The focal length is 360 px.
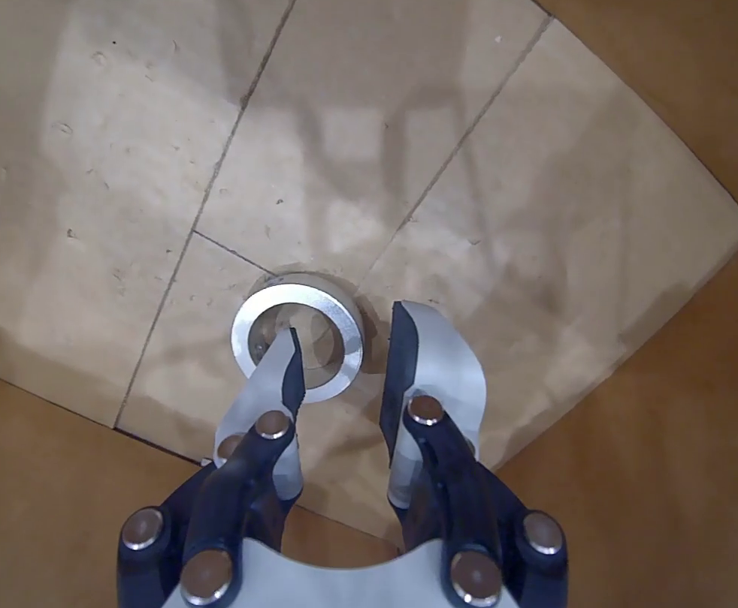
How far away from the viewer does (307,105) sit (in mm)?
117

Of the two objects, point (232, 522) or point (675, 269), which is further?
point (675, 269)

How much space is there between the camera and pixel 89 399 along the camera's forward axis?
0.159 metres

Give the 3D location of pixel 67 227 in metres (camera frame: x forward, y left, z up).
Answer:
(0.129, 0.111, 0.027)

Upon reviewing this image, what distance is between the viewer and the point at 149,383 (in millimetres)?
157

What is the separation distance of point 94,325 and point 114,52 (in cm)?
10.1

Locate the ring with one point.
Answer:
[349,341]

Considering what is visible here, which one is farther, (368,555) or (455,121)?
(368,555)

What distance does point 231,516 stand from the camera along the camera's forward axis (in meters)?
0.064

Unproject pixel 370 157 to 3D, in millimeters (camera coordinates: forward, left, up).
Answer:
(124, 0, 47)

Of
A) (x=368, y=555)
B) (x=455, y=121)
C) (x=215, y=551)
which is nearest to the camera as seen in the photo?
(x=215, y=551)

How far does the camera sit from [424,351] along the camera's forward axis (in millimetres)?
92

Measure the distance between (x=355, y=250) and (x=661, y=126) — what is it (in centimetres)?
11.0

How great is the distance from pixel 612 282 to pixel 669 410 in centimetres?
4.9

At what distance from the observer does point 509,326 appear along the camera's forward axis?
150mm

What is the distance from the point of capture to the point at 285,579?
0.058m

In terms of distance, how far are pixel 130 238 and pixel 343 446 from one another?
12.7cm

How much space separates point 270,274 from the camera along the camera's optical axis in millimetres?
140
